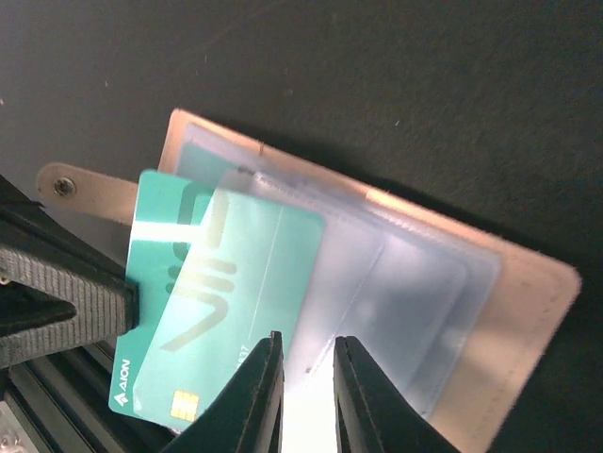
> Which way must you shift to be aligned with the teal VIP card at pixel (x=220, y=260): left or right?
left
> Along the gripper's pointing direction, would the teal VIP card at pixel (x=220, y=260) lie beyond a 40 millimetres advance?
nope
